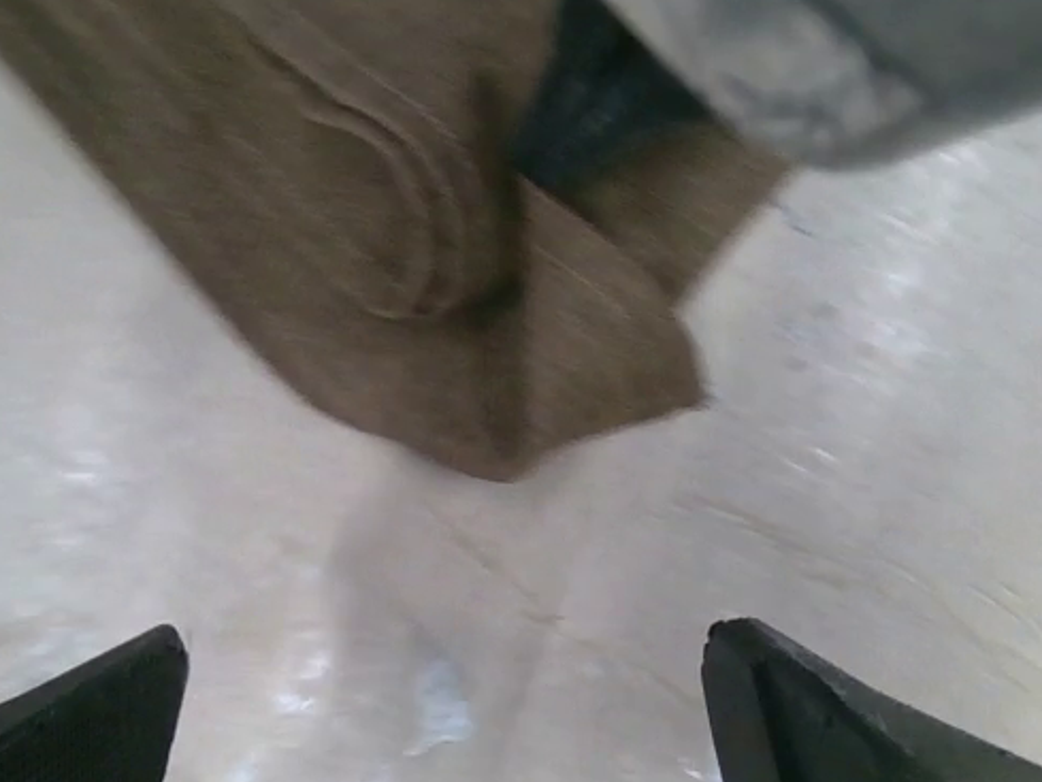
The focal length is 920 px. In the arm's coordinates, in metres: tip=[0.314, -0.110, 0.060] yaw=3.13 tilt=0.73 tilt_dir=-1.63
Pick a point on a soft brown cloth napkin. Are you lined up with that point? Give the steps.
Soft brown cloth napkin: at (290, 101)
Spot straight below the gripper: (455, 579)
Error right in the picture ≈ -0.031 m
Error up in the picture ≈ 0.095 m
Picture right, in the arm's axes = (cos(yaw), sin(yaw)) = (cos(3.13), sin(3.13)) = (-1.000, 0.012)
Picture up, in the arm's axes = (-sin(yaw), cos(yaw)) = (-0.012, -1.000)
Move = error right * picture right + error up * picture up = -0.031 * (-1.000, 0.012) + 0.095 * (-0.012, -1.000) = (0.030, -0.095) m
Goal = tip + move = (0.314, -0.110) + (0.030, -0.095) = (0.344, -0.205) m
Length of the move = sqrt(0.030^2 + (-0.095)^2) = 0.100 m
Lined up (within 0.02 m)? 0.100 >= 0.02, so no
